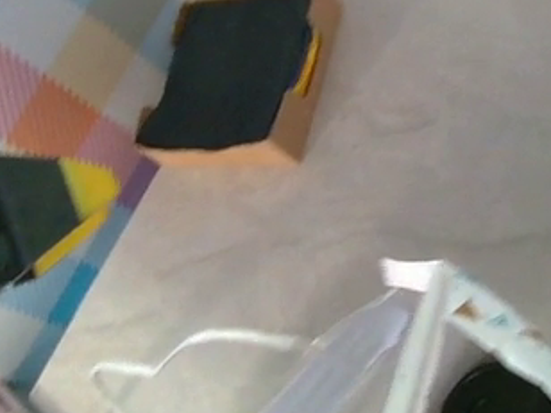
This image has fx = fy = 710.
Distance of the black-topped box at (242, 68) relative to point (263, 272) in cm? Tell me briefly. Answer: The segment joining point (263, 272) and the black-topped box at (242, 68) has a length of 23.5 cm.
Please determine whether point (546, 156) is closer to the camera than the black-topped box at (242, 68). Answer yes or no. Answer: yes
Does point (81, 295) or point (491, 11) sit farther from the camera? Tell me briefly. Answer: When point (81, 295) and point (491, 11) are compared by camera distance, the farther is point (81, 295).
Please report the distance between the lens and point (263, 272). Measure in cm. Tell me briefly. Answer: Point (263, 272) lies at roughly 71.3 cm from the camera.
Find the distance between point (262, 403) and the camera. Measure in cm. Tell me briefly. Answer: The range from the camera to point (262, 403) is 65.2 cm.
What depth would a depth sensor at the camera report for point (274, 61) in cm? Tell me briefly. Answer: Point (274, 61) has a depth from the camera of 76.4 cm.
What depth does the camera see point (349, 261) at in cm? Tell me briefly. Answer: The camera is separated from point (349, 261) by 66.0 cm.
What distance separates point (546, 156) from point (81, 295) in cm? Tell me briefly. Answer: A string stretched from point (546, 156) to point (81, 295) would measure 60.2 cm.
